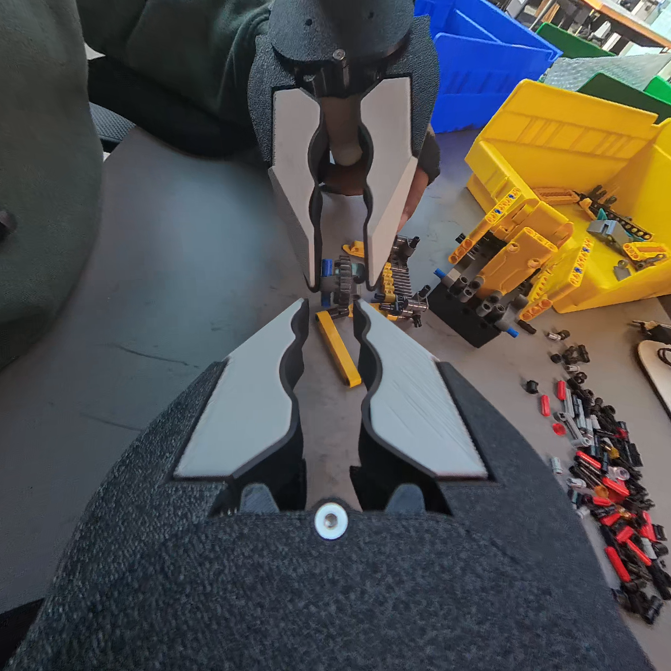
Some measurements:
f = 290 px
camera distance the spot at pixel (24, 385) minus the spot at pixel (6, 646): 1.8 inches
camera-to-spot at pixel (90, 155) distance: 7.5 inches
nearer item, the spot at pixel (470, 379) vs the spot at pixel (602, 22): The spot at pixel (470, 379)
the spot at pixel (24, 385) distance from the spot at pixel (6, 646): 3.8 inches
depth order the spot at pixel (589, 72) vs the spot at pixel (626, 356) - farther: The spot at pixel (589, 72)
true distance the spot at pixel (602, 22) to the spot at pixel (589, 72): 118.9 inches
